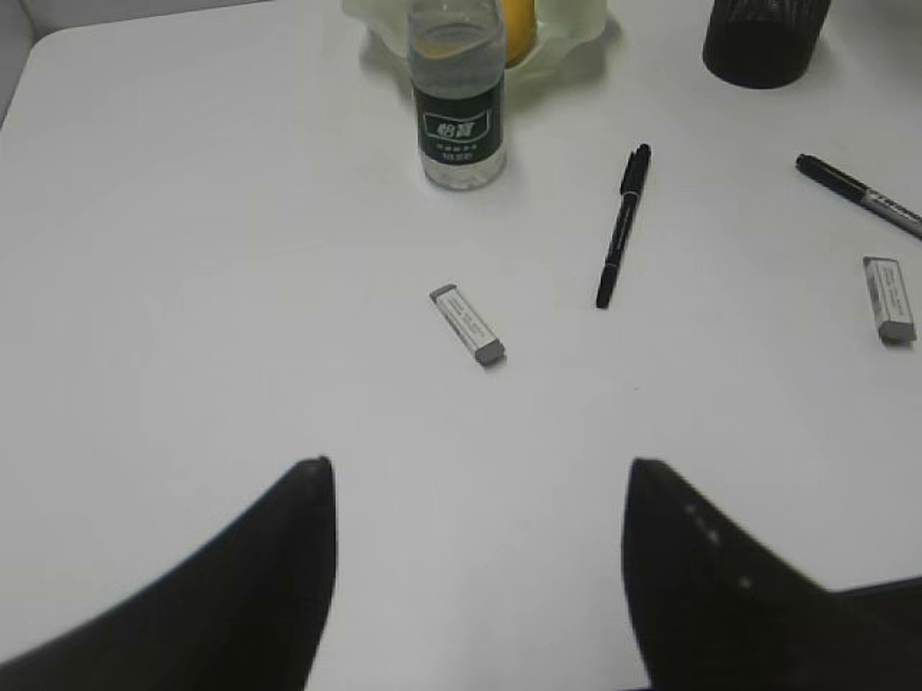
Starting from the current fingertip position, how should the arm move in the gripper frame to reach the bottle at (455, 35), in cm?

left: 0.8; up: 7.8; forward: 33.5

Is the gripper lined up with the pen at (636, 173) to within 5 cm?

No

After going 21 cm forward, am I still short of the pen at (636, 173)?

Yes

